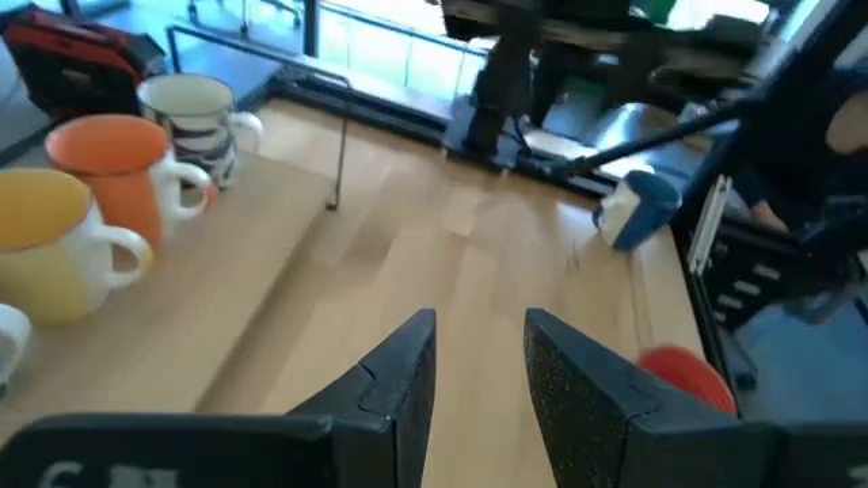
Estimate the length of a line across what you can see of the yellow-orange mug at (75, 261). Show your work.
Physical size ≈ 11.1 cm
Edge pixels: (75, 179), (75, 319)
Size in pixels = 319 - 179 = 140 px
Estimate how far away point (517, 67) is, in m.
0.62
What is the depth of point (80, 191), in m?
0.33
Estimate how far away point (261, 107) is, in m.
0.70
